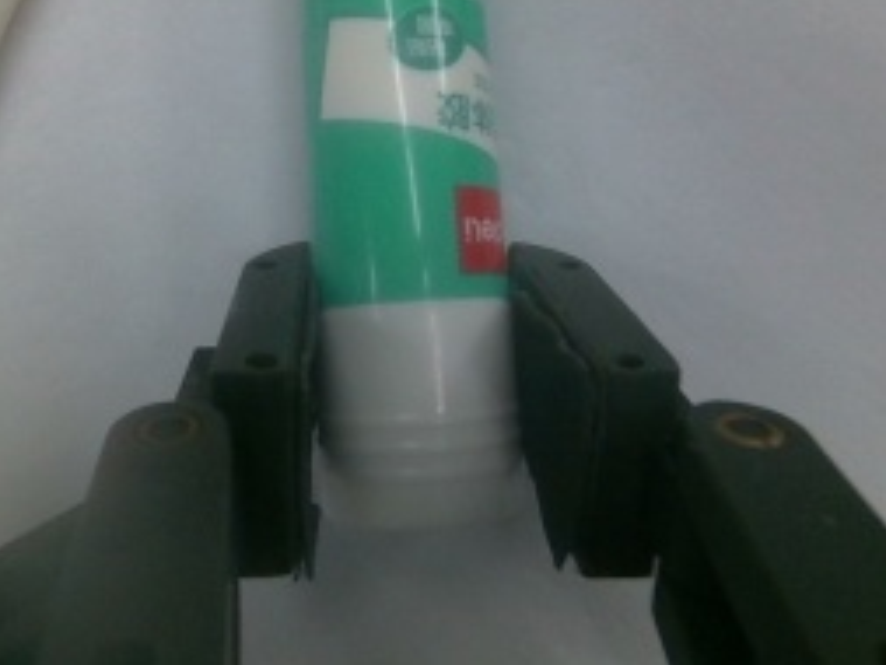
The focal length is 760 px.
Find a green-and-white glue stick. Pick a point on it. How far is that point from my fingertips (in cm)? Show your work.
Where the fingertips would meet: at (402, 302), depth ~ 11.2 cm
Green-and-white glue stick: at (407, 232), depth ~ 7.7 cm
Forward = object depth - fingertip depth = 7.7 - 11.2 = -3.5 cm
Right of the fingertips ~ -0.2 cm
Down from the fingertips ~ -0.9 cm
Straight-line distance = sqrt(forward**2 + right**2 + down**2) = sqrt((-3.5)**2 + (-0.2)**2 + (-0.9)**2) = 3.6 cm
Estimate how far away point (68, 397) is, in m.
0.111
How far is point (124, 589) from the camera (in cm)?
4.9
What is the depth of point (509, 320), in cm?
8.0
